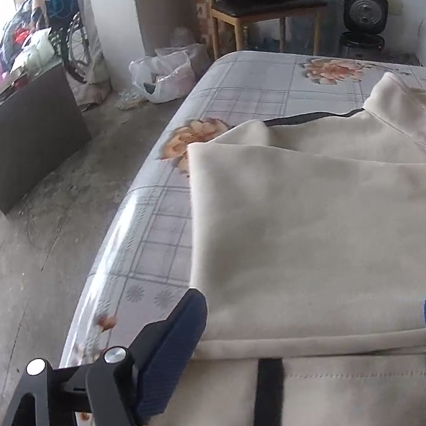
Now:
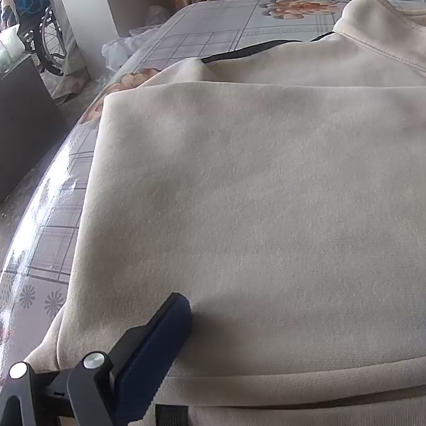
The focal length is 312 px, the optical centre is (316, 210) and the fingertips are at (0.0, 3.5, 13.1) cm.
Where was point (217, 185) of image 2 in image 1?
[291, 225]
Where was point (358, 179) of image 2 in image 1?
[379, 228]
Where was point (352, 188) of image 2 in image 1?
[375, 233]
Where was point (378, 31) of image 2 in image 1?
[397, 112]
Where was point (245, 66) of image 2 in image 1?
[298, 132]
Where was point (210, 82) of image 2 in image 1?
[280, 148]
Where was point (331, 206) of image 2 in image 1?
[363, 243]
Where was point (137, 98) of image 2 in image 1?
[222, 153]
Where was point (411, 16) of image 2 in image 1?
[422, 94]
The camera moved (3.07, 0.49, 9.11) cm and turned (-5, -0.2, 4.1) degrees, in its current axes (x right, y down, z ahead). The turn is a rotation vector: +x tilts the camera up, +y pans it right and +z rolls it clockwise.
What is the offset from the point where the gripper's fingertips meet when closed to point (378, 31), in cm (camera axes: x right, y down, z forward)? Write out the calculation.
In image 1: (397, 112)
Lens distortion: too large to triangulate
Depth by eye ≈ 22.5 cm
Right of the camera ≈ 5.2 cm
Down from the camera ≈ -14.9 cm
From the fingertips = (right, down, depth) - fingertips = (5.2, -14.9, 22.5) - (0.0, 3.5, 13.1) = (5.2, -18.4, 9.4) cm
Would the fingertips close on that exact spot? no
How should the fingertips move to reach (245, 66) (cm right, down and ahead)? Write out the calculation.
In image 1: (298, 132)
Lens distortion: too large to triangulate
Depth by eye ≈ 21.8 cm
Right of the camera ≈ -5.5 cm
Down from the camera ≈ -11.1 cm
From the fingertips = (right, down, depth) - fingertips = (-5.5, -11.1, 21.8) - (0.0, 3.5, 13.1) = (-5.5, -14.6, 8.7) cm
Would the fingertips close on that exact spot? no
